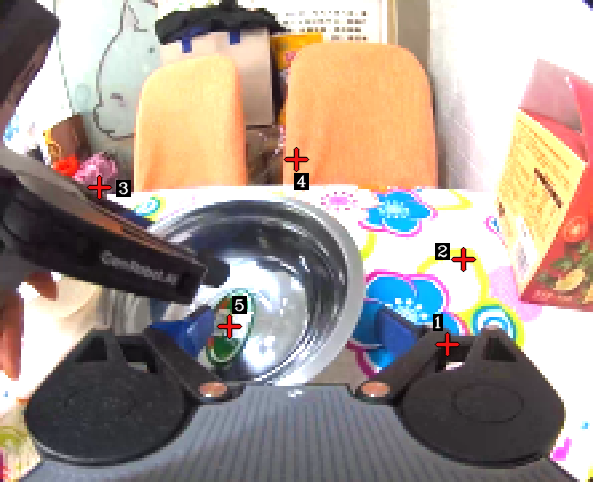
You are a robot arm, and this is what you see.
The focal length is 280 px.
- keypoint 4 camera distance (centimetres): 65.5
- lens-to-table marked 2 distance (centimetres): 18.8
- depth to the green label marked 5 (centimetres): 15.0
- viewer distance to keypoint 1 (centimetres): 8.0
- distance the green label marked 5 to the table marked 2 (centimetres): 17.6
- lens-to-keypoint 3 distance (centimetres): 112.6
